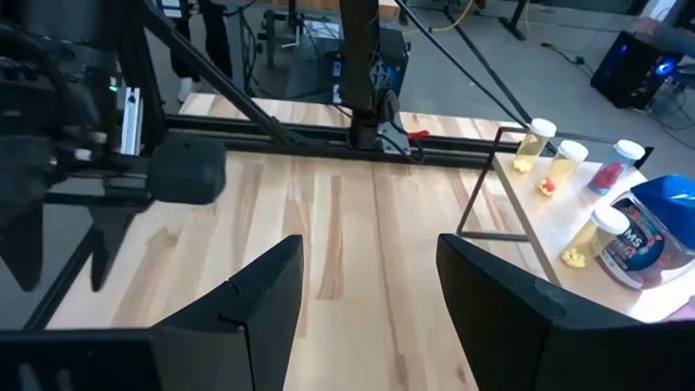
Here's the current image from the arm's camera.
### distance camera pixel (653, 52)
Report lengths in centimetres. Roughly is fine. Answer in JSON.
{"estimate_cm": 267}

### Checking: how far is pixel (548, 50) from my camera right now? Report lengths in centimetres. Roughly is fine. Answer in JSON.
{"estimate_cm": 377}

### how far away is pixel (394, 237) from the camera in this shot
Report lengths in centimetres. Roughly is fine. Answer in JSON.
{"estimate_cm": 52}

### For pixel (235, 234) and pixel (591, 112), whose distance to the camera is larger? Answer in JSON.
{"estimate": "pixel (591, 112)"}

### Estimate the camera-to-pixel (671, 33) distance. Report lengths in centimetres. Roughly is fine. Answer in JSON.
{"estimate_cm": 292}

